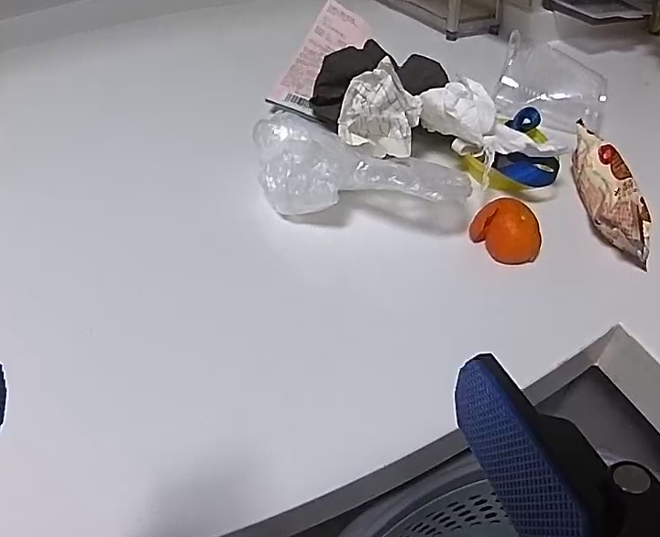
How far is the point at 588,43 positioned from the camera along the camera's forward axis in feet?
2.03

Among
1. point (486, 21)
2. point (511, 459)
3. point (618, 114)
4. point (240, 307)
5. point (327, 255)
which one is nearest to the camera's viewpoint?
point (511, 459)

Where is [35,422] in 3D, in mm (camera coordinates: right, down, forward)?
(-127, 73, 219)

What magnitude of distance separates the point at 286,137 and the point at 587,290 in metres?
0.20

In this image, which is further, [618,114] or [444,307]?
[618,114]

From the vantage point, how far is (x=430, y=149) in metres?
0.41

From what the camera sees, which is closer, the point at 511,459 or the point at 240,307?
the point at 511,459

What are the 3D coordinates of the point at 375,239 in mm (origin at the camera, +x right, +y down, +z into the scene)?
(27, -17, 328)

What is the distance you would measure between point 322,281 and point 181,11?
487 millimetres

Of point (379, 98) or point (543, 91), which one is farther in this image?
point (543, 91)

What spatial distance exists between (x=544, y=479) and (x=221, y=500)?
15.6cm

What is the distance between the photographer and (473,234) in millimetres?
326

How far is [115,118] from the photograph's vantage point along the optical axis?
0.42 metres

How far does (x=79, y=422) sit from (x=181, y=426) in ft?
0.15

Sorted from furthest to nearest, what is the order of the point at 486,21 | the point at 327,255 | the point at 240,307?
the point at 486,21
the point at 327,255
the point at 240,307

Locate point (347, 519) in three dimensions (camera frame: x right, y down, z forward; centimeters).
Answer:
(1.4, 13.3, 27.8)

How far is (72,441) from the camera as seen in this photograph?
0.709ft

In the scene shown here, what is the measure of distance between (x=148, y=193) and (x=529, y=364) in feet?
0.83

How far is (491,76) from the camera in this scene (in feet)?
1.69

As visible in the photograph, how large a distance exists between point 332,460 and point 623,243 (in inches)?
8.94

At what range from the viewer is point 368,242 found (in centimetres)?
32.6

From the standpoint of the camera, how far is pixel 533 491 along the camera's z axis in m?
0.09

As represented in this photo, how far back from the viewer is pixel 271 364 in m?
0.26
